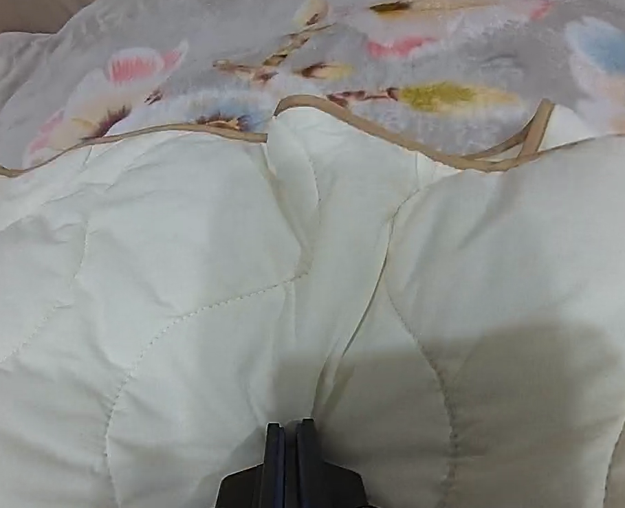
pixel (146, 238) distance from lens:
16.0 cm
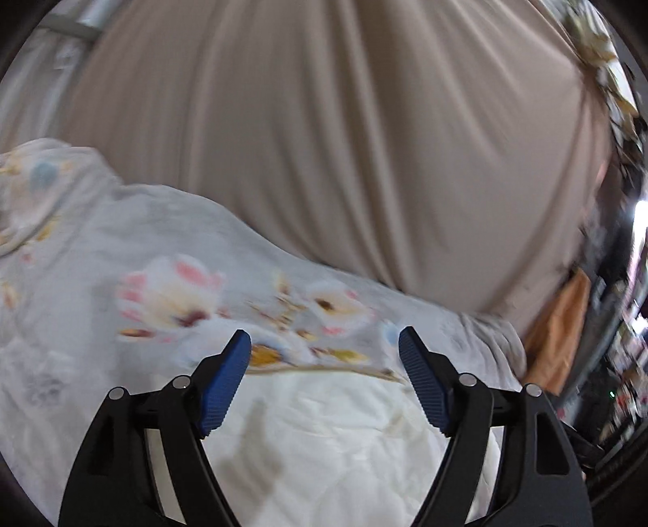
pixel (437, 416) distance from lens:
6.7 cm
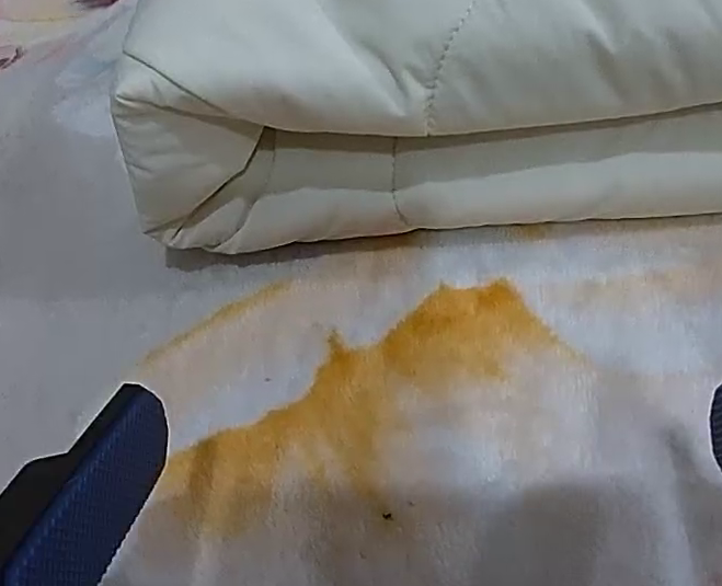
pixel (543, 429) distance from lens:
13.9 cm
